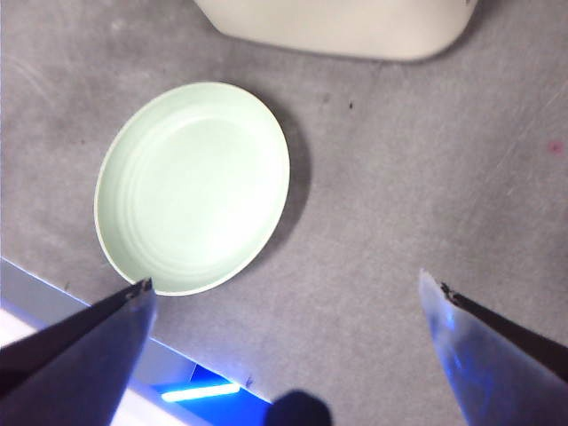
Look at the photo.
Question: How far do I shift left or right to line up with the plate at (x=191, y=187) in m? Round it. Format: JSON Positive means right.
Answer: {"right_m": -0.09}

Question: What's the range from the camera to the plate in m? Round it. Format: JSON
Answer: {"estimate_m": 0.37}

